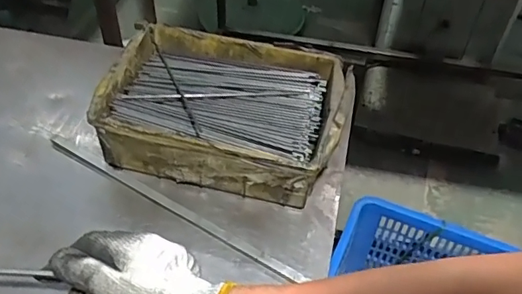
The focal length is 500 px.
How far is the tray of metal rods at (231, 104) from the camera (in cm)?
56.6
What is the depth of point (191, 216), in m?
0.52
